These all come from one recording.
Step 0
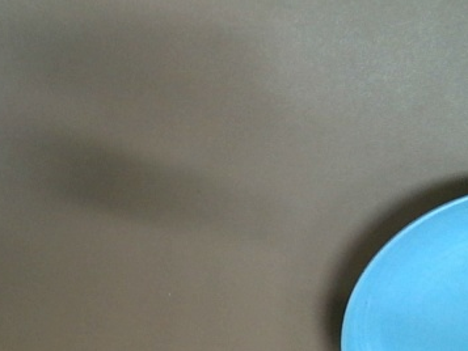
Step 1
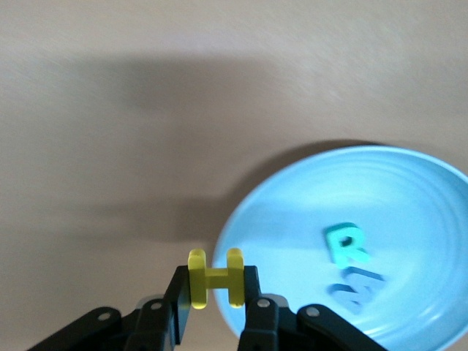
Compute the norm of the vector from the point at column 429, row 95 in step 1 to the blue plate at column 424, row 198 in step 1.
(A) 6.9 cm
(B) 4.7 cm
(A)
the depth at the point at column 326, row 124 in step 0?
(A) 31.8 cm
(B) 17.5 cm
(A)
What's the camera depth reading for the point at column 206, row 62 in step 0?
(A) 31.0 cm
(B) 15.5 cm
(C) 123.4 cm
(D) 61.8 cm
(A)
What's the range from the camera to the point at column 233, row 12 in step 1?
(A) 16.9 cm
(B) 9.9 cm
(A)
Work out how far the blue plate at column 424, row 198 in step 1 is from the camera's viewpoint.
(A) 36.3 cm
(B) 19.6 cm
(B)
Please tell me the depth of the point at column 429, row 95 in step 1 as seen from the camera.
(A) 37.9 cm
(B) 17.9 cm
(B)
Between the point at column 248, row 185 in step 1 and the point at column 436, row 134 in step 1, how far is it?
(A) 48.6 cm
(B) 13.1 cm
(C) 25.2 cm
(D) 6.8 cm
(B)
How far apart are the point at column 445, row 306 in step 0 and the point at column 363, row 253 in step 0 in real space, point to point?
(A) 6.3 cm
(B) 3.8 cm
(A)
